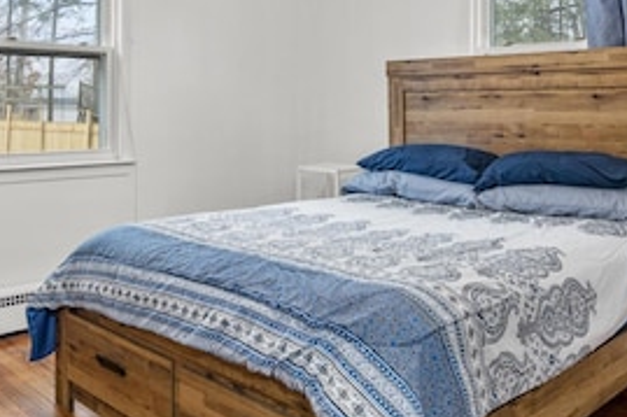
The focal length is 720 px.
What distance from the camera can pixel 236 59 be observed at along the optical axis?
4.71 m

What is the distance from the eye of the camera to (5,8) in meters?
3.64

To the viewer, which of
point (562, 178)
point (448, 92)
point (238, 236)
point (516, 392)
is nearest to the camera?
point (516, 392)

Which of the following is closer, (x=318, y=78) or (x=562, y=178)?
(x=562, y=178)

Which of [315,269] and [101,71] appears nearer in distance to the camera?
[315,269]

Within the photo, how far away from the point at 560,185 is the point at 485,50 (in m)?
1.24

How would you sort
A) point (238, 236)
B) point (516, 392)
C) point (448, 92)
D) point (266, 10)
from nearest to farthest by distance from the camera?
point (516, 392) < point (238, 236) < point (448, 92) < point (266, 10)

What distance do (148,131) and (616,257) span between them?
273 centimetres

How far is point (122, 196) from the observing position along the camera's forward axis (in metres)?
4.21

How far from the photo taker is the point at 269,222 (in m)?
2.97

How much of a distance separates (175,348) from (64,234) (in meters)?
1.94

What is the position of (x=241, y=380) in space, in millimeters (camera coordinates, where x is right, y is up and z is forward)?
(-207, -468, 2079)

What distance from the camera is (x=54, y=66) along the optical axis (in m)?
3.89

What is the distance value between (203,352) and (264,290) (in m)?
0.29

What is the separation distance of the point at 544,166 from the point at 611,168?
11.0 inches

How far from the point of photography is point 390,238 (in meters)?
2.72

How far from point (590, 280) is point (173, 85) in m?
2.81

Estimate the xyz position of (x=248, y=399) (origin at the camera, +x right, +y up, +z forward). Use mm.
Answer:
(-186, -515, 2069)

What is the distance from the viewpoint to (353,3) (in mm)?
4800

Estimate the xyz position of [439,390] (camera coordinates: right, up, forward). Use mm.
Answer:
(298, -425, 1823)

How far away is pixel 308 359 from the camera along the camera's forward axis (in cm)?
185

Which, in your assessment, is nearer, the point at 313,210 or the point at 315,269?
the point at 315,269

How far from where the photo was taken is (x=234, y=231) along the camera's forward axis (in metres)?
2.74
